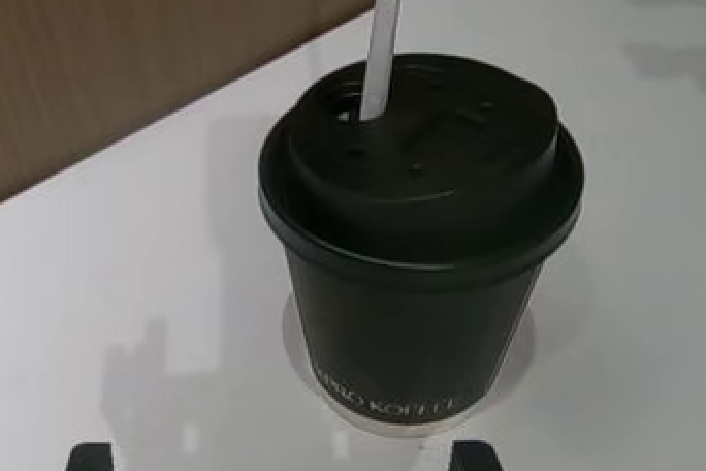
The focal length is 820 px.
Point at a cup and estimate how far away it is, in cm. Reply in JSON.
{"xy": [422, 215], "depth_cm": 20.6}
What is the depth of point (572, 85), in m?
0.423
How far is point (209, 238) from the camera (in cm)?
36.5
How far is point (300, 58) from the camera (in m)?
0.458
